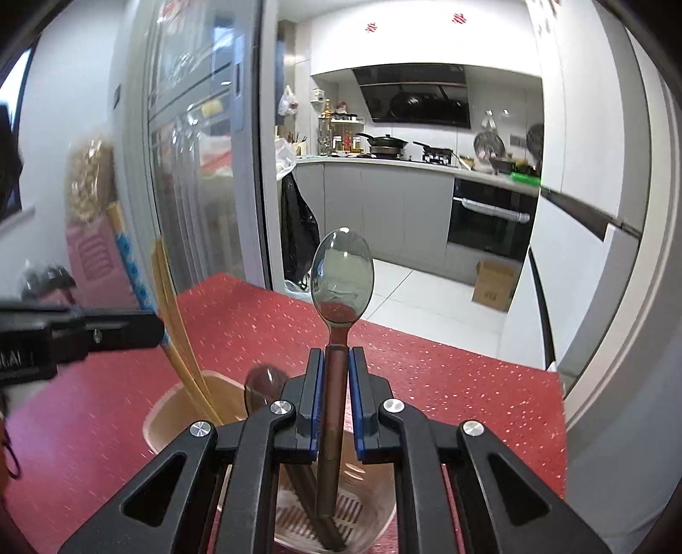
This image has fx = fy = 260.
Need depth of the holder @ (171, 405) from the camera.
Roughly 5.6 inches.

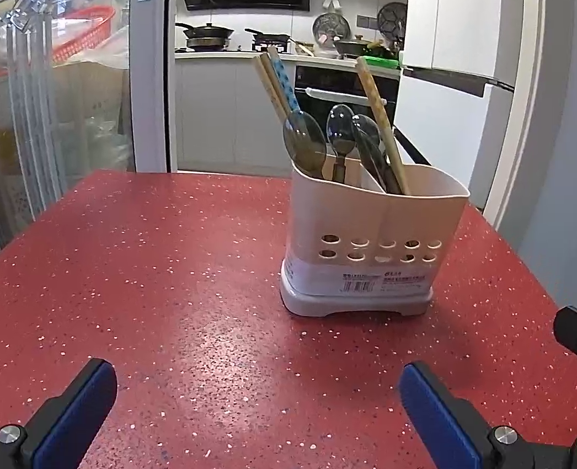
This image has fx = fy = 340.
Need depth of the beige utensil holder @ (370, 240) from the camera.
Roughly 10.8 inches.

